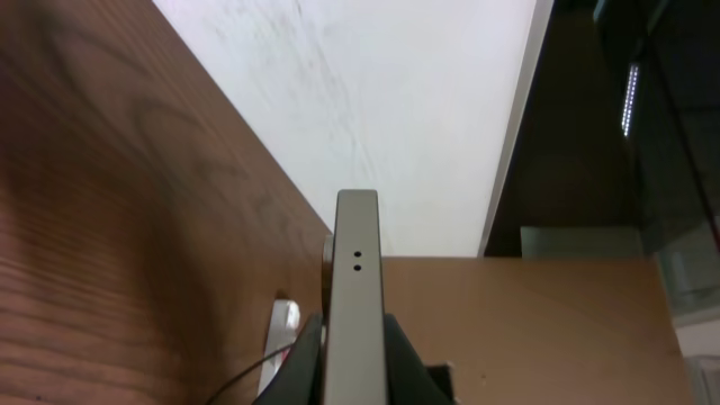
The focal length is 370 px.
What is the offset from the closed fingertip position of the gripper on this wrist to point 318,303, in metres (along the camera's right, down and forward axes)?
(-0.098, 0.193, 0.733)

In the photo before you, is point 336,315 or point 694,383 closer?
point 336,315

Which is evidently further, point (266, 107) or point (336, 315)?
point (266, 107)

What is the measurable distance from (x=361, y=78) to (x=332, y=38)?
63 millimetres

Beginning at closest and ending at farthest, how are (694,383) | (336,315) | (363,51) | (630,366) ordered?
(336,315) → (363,51) → (630,366) → (694,383)

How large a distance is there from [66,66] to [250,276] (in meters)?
0.34

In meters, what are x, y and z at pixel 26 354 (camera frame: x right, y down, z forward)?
(-0.227, 0.103, 0.244)

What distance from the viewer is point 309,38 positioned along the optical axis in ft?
1.24

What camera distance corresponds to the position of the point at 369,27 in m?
0.36

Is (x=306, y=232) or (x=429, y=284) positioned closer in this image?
(x=306, y=232)

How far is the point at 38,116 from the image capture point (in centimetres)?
25.2

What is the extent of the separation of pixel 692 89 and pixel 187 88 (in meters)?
3.12

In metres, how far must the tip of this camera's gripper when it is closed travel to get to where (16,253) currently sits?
0.27

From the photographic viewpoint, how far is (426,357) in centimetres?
88.5

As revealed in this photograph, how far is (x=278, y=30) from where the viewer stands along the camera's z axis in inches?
14.68

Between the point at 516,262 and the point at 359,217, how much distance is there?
91.6 cm

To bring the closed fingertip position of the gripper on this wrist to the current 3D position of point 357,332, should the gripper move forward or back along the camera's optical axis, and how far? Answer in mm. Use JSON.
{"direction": "back", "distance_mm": 22}

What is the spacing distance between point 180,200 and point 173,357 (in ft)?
0.54

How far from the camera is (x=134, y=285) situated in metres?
0.33

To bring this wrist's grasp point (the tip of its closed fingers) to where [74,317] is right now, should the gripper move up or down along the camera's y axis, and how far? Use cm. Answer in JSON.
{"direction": "down", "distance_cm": 5.4}

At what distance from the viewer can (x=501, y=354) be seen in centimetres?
83.7

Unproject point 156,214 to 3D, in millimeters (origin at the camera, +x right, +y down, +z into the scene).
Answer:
(-203, 11, 358)

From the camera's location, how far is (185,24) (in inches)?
14.72

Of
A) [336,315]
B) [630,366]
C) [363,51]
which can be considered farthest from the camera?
[630,366]

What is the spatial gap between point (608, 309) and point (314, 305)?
2.151 feet

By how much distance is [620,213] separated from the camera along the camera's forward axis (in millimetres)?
878

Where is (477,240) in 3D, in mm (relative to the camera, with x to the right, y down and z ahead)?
(280, 91, 891)
